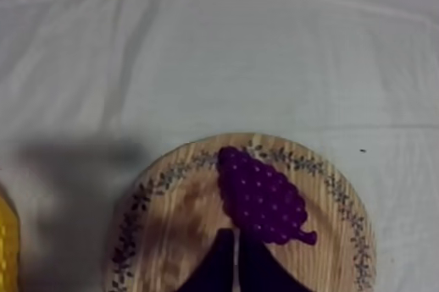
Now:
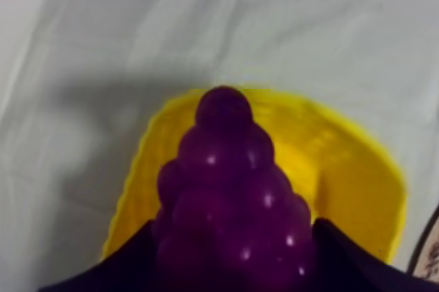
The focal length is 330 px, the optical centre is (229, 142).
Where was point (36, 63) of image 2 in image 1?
out of view
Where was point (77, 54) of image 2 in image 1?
out of view
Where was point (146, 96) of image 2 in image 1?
out of view
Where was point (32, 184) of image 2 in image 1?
out of view
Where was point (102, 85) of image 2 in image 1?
out of view
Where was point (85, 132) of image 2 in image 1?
out of view
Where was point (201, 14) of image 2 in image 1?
out of view
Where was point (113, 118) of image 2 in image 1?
out of view
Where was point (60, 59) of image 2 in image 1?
out of view
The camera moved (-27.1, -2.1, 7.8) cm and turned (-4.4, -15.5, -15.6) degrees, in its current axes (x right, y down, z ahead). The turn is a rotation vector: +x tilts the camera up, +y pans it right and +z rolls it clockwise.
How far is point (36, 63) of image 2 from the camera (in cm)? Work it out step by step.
In image 1: out of view, so can't triangulate
Estimated depth ≈ 36.3 cm
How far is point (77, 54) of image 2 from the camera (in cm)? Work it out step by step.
In image 1: out of view, so can't triangulate
Estimated depth ≈ 35.9 cm
